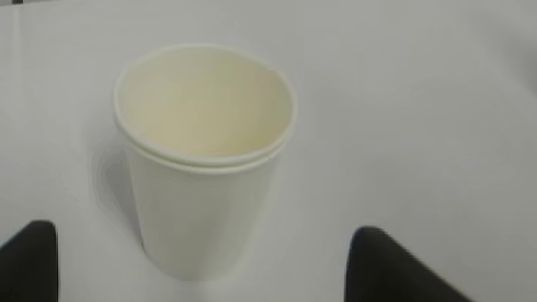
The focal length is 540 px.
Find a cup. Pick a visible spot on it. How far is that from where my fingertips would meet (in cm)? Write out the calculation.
Where the fingertips would meet: pixel (210, 264), depth: about 12.0 cm
Cup: pixel (206, 114), depth: about 25.9 cm
Ahead = object depth - fingertip depth = 25.9 - 12.0 = 13.9 cm
Right of the fingertips: about 0.1 cm
Down from the fingertips: about -3.1 cm
Distance = sqrt(ahead^2 + right^2 + down^2) = sqrt(13.9^2 + 0.1^2 + (-3.1)^2) = 14.2 cm
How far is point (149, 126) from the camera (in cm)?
24.6
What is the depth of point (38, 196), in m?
0.278
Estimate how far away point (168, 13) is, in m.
0.435
